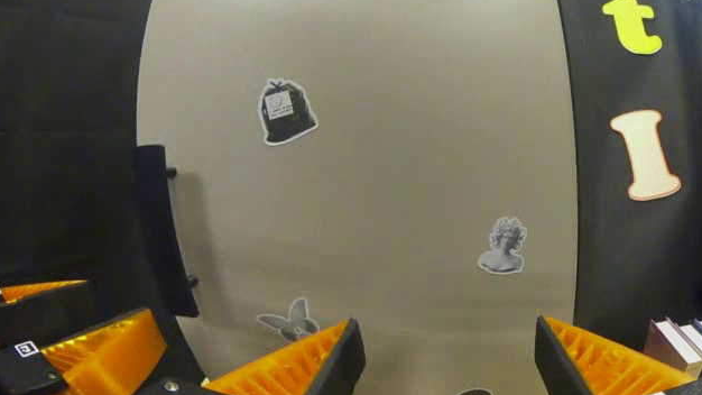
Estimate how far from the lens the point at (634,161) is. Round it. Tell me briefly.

About 84 centimetres from the camera.

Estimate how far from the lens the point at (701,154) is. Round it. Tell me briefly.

About 66 centimetres from the camera.

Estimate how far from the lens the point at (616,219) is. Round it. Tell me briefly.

About 88 centimetres from the camera.

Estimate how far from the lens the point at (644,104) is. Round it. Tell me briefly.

About 83 centimetres from the camera.

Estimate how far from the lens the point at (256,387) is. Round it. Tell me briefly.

About 10 centimetres from the camera.

